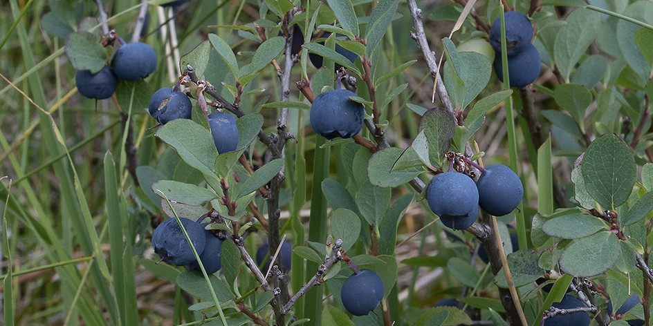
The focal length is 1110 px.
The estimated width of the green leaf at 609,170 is 1 cm.
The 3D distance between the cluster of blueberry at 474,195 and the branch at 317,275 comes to 3 cm.
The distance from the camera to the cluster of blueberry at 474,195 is 17 cm.
